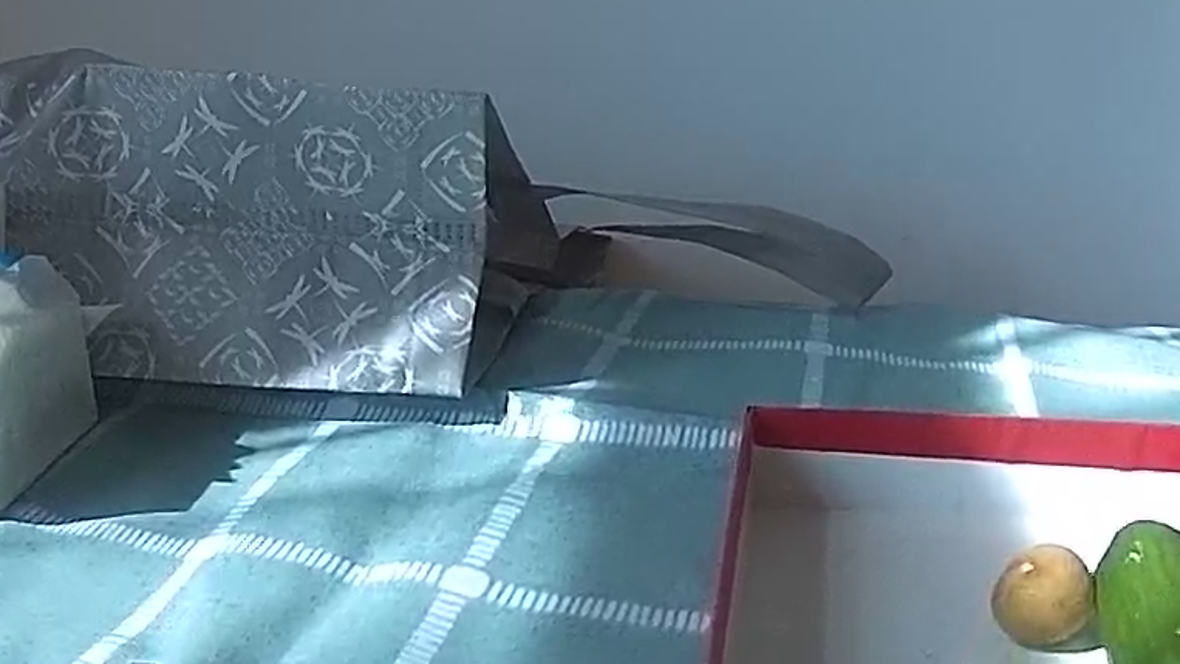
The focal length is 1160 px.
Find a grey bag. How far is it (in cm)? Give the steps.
Pixel: (269, 232)
Endpoints: (224, 385), (259, 74)
Span in pixels = sqrt((259 - 224)^2 + (385 - 74)^2) = 313 px
Physical span: about 12.2 cm
Distance = focal length * physical span / span in pixels = 1160 * 12.2 / 313 = 45.2 cm
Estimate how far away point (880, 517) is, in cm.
35.1
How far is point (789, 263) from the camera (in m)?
0.56
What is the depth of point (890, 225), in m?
0.69
